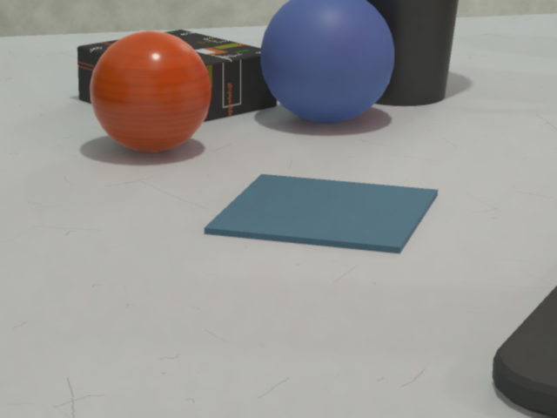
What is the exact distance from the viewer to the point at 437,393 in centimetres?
47.4

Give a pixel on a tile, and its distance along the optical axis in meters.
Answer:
[325, 213], 0.635 meters

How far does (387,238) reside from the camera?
23.86 inches

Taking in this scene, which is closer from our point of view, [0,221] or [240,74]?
[0,221]

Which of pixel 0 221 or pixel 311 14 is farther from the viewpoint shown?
pixel 311 14

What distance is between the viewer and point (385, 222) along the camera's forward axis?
0.625 metres

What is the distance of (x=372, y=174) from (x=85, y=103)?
0.195 meters

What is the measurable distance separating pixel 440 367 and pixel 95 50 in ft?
1.224

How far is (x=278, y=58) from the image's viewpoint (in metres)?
0.757

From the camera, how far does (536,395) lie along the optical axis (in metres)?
0.457

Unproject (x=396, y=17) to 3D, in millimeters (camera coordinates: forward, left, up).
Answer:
(803, -61, 99)

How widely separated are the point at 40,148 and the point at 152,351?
0.256m

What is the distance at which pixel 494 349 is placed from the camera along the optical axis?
50.7 cm

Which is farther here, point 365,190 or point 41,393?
point 365,190

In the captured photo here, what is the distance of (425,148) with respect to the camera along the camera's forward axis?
2.435 ft

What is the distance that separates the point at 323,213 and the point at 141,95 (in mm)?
116

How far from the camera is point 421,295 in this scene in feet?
1.817

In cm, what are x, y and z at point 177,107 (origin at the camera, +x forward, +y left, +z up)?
(70.4, 4.6, 4.6)
